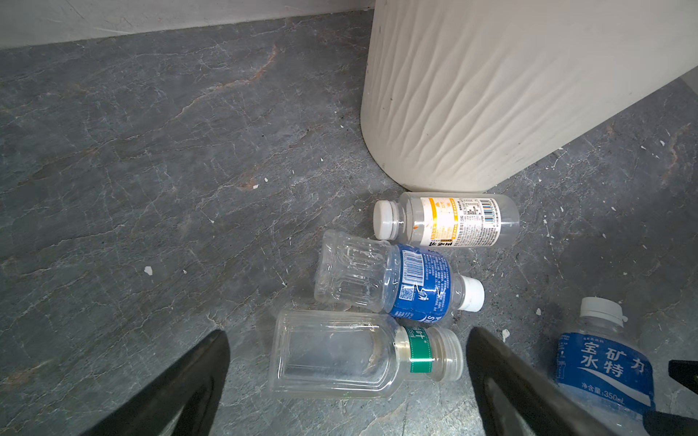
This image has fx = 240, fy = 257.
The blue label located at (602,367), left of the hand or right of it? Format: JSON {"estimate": "right"}
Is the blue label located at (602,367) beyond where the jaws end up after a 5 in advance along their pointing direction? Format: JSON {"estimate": false}
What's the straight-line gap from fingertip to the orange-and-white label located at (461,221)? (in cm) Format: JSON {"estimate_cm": 19.4}
